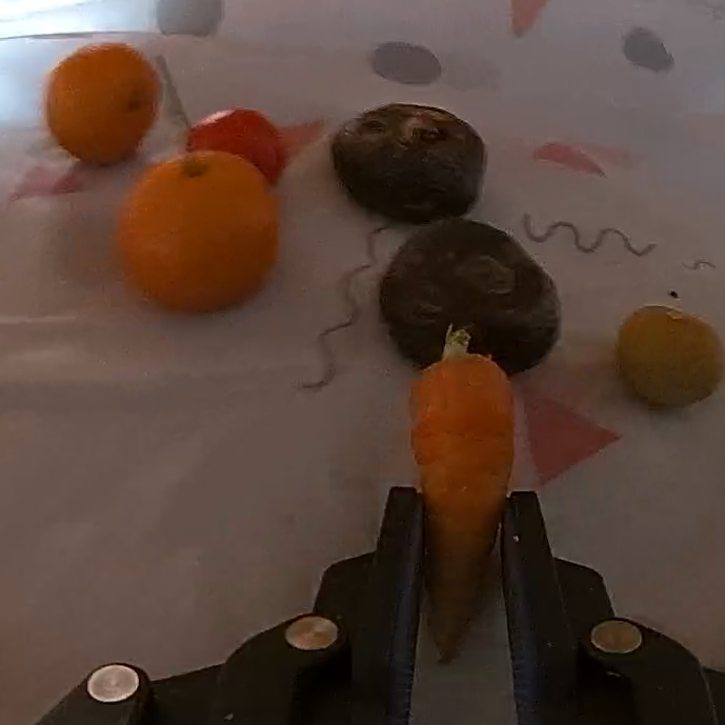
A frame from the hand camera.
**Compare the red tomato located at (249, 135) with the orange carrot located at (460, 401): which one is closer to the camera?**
orange carrot

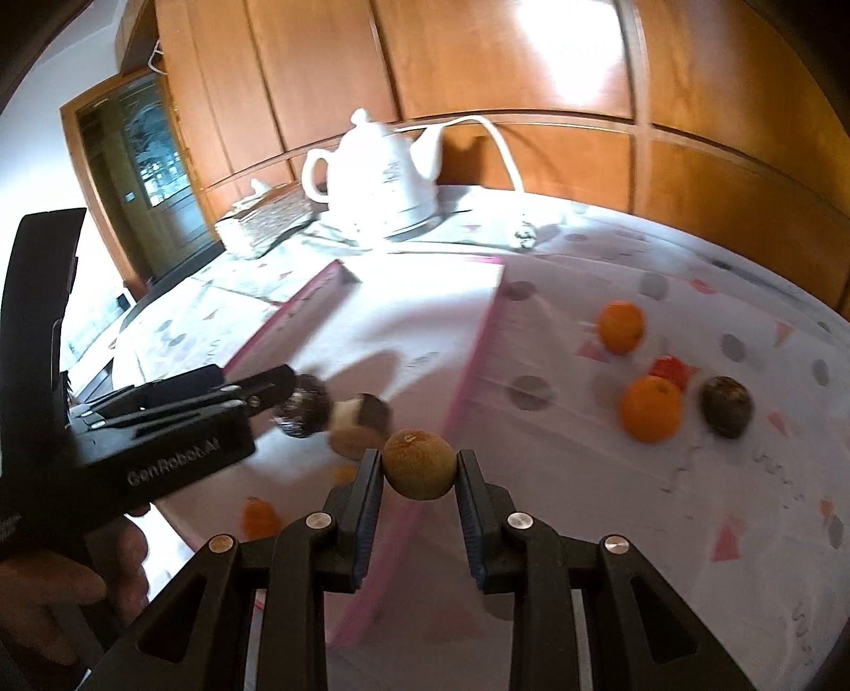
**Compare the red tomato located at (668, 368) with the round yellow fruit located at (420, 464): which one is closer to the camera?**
round yellow fruit

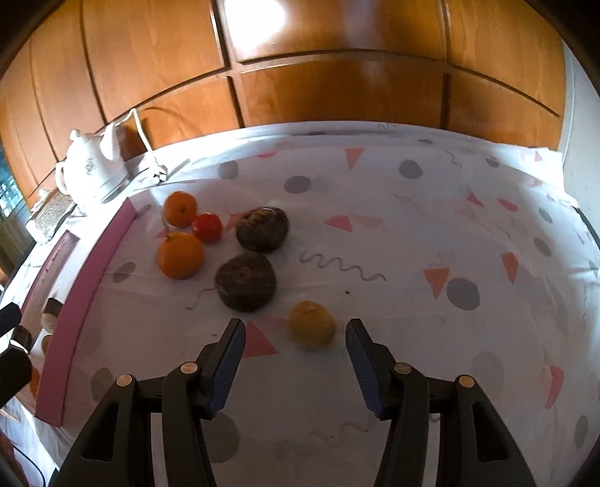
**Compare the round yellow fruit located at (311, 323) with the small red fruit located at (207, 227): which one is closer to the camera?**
round yellow fruit

